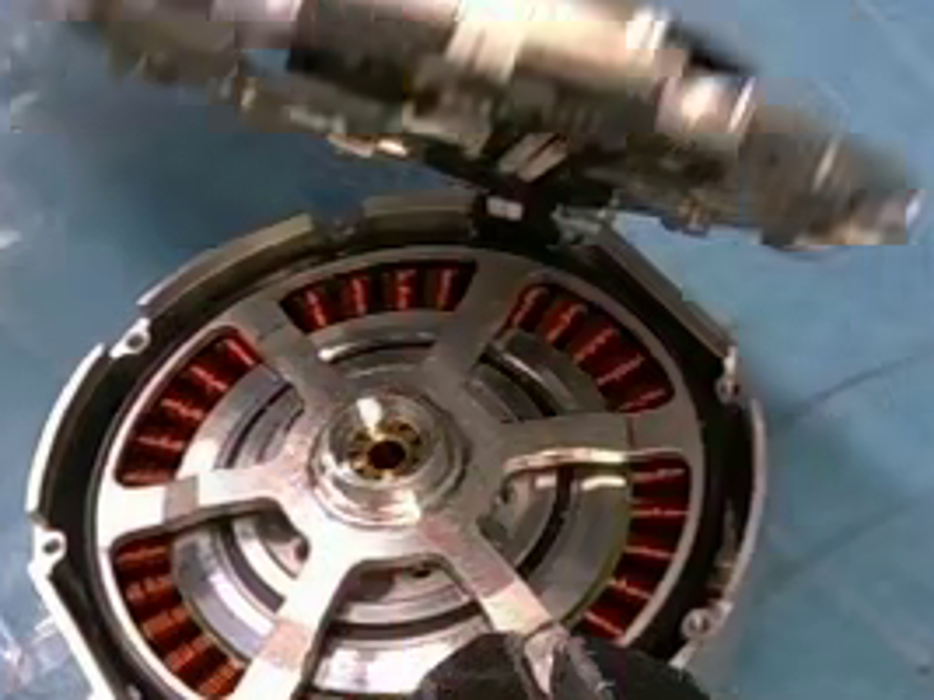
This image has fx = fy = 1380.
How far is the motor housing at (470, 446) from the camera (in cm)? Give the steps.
Actual span ≈ 8.8 cm
Edges: (83, 657), (704, 319)
Span in the image = sqrt((704 - 83)^2 + (657 - 319)^2) = 707 px
Distance = focal length * actual span / span in the image = 1380 * 8.8 / 707 = 17.2 cm
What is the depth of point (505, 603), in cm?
15.9
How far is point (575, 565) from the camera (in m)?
0.16
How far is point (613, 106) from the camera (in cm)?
11.9
